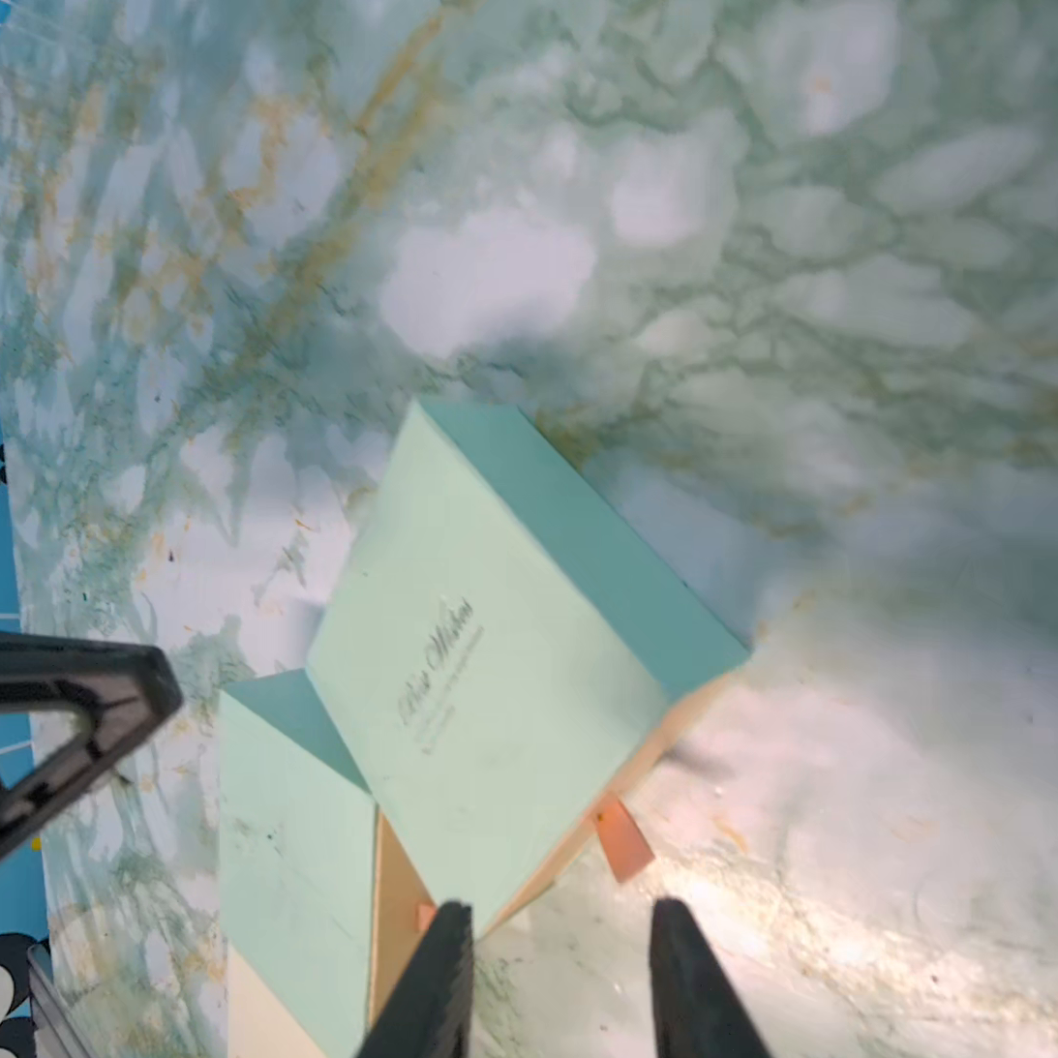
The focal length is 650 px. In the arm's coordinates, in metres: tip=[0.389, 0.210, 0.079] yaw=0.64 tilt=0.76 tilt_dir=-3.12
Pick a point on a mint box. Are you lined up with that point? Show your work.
Mint box: pixel (516, 659)
Going straight down, the gripper lands at: (725, 797)
Error right in the image ≈ -0.032 m
Error up in the image ≈ 0.030 m
Image right, in the arm's axes = (cos(yaw), sin(yaw)) = (cos(0.64), sin(0.64)) = (0.802, 0.597)
Image up, in the arm's axes = (-sin(yaw), cos(yaw)) = (-0.597, 0.802)
Move = error right × image right + error up × image up = -0.032 × (0.802, 0.597) + 0.030 × (-0.597, 0.802) = (-0.044, 0.005) m
New position = tip + move = (0.389, 0.210) + (-0.044, 0.005) = (0.345, 0.215) m
Distance to move = √((-0.044)² + 0.005²) = 0.044 m
Lined up (within 0.02 m)? 0.044 ≥ 0.02, so no
